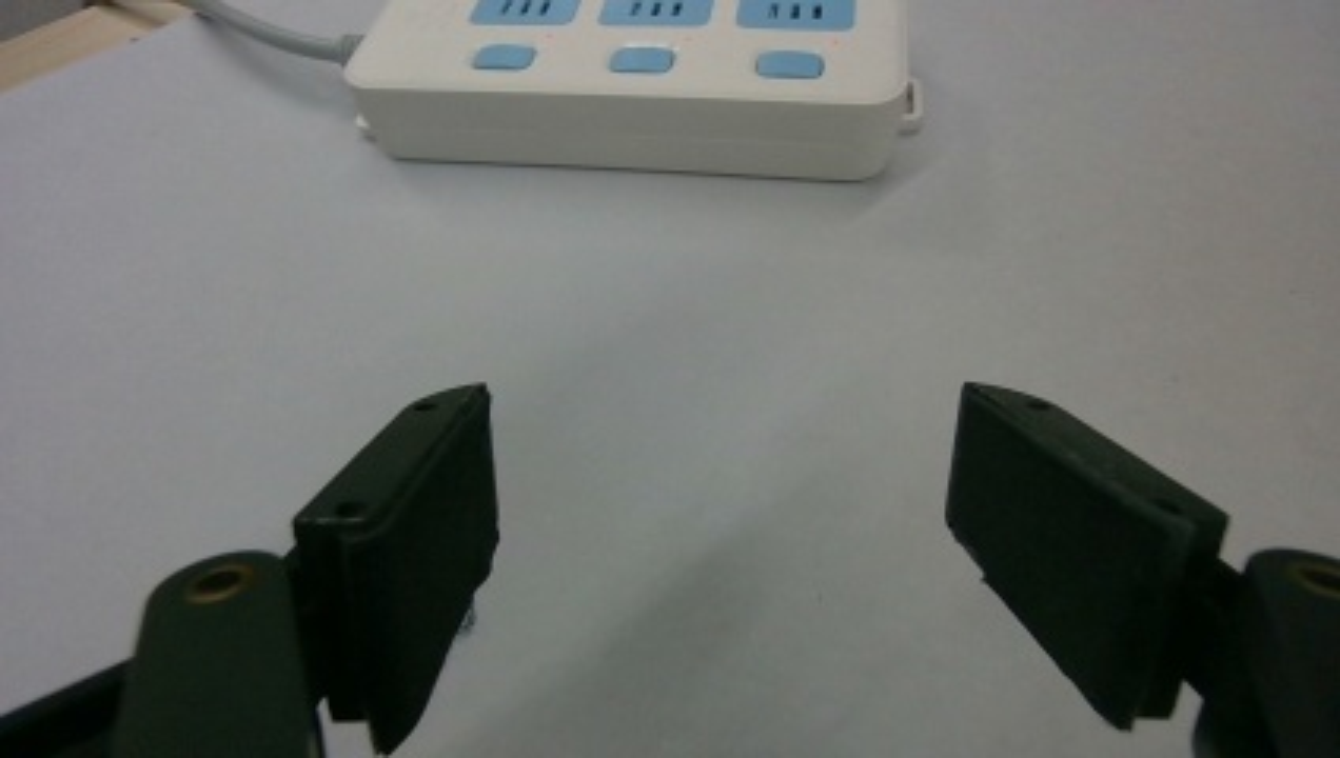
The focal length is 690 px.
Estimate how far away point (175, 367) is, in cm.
18.9
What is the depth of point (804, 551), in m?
0.151
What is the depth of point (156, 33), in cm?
28.5
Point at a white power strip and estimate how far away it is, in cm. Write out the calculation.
Location: (760, 86)
Opposite edges: (355, 90), (914, 90)
Span in pixels = 914 − 355 = 559 px
Real span ≈ 16.1 cm
Depth = focal length × real span / span in pixels = 690 × 16.1 / 559 = 19.9 cm
